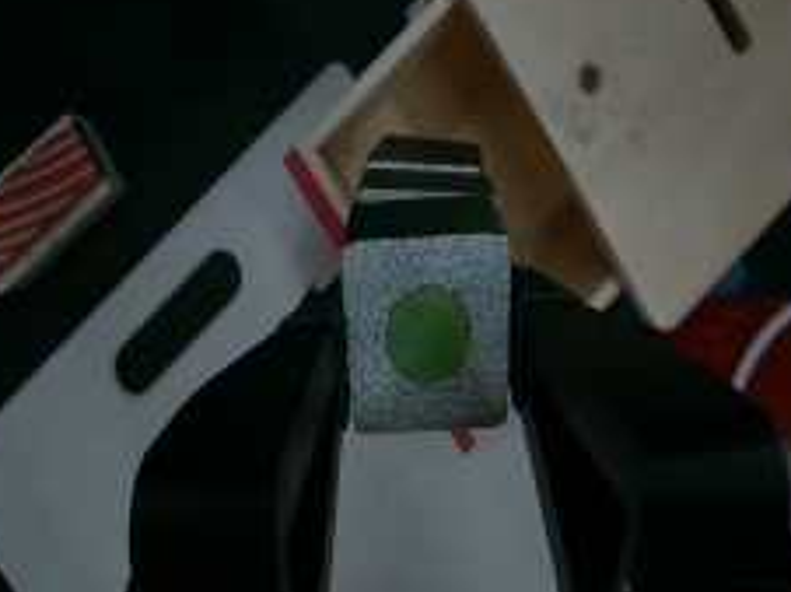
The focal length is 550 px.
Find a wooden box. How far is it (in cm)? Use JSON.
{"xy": [631, 26], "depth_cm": 21.5}
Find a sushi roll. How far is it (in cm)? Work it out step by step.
Pixel: (421, 299)
Edge pixels: (344, 283), (509, 283)
Span in pixels = 509 - 344 = 165 px
True span ≈ 3.5 cm
Depth = focal length × true span / span in pixels = 550 × 3.5 / 165 = 11.7 cm
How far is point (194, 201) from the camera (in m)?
0.310
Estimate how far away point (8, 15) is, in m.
0.302
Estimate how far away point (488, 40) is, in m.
0.222
